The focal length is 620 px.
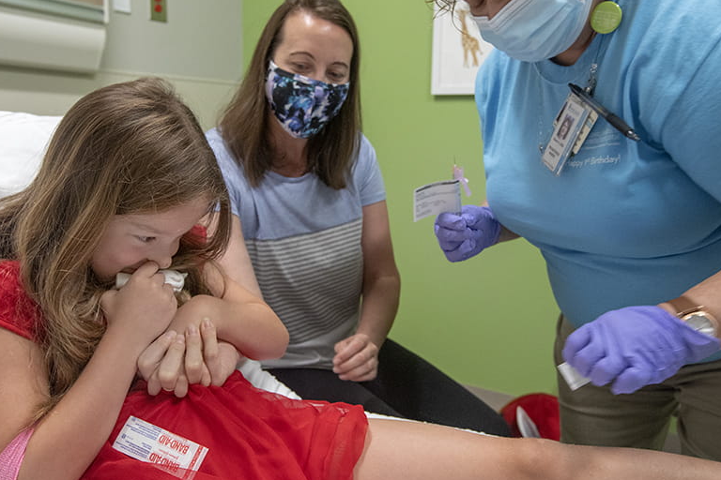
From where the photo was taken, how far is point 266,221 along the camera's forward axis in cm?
154

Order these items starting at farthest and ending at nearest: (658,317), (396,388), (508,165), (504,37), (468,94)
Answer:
(468,94)
(396,388)
(508,165)
(504,37)
(658,317)

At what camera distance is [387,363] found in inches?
68.2

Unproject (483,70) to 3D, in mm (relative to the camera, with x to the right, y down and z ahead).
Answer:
(272, -377, 1358)

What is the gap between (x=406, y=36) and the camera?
92.4 inches

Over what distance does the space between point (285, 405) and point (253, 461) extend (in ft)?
0.45

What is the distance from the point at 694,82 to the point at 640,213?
0.73ft

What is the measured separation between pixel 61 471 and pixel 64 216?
0.39 m

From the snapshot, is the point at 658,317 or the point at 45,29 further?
the point at 45,29

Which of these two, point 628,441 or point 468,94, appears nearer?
point 628,441

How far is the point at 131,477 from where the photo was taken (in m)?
0.94

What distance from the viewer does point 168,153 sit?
3.28 feet

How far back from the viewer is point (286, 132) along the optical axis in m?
1.55

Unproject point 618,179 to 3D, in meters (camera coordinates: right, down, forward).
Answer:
(0.43, -0.10, 1.03)

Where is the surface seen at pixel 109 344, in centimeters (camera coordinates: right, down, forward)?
(-39, 16, 95)

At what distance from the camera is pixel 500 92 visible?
4.26ft

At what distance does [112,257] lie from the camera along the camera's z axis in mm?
1036

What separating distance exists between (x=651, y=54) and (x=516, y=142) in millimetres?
308

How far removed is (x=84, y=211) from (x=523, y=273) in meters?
1.65

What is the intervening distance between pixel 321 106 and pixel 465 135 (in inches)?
37.3

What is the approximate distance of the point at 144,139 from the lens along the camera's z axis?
0.99 meters

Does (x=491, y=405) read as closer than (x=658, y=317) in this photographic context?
No

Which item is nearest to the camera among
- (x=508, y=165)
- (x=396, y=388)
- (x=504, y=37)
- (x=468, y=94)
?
(x=504, y=37)
